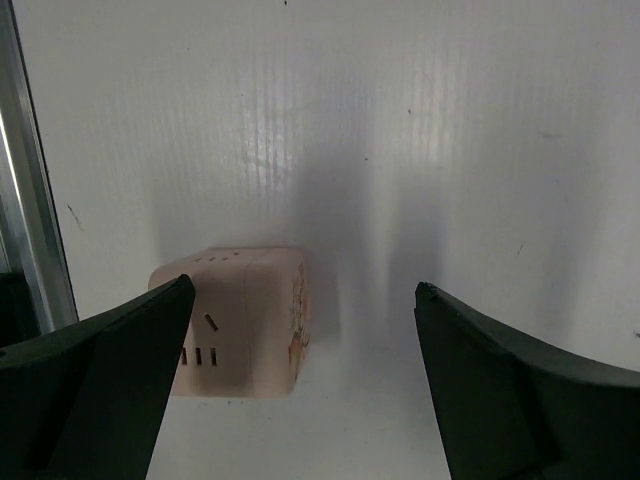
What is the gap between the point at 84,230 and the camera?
0.708 feet

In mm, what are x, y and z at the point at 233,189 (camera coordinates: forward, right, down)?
(199, -43, -27)

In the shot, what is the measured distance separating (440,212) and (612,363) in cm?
11.9

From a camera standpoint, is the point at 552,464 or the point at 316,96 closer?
the point at 552,464

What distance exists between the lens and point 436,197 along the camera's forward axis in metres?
0.187

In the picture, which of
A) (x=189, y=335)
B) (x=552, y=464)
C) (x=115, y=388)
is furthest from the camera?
(x=189, y=335)

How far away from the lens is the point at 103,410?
0.089m

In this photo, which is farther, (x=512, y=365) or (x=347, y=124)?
(x=347, y=124)

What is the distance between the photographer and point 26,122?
0.668 ft

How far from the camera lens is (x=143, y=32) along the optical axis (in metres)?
0.185

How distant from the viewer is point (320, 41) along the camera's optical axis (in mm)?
176

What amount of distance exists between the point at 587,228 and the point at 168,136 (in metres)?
0.208

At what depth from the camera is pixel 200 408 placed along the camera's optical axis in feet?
0.777

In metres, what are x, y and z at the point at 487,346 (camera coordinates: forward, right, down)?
(0.086, 0.037, 0.023)

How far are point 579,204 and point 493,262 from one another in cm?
4.6

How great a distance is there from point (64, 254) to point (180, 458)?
0.146m

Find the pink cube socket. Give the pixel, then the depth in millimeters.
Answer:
(240, 322), 153 millimeters

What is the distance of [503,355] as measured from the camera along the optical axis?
0.080 m
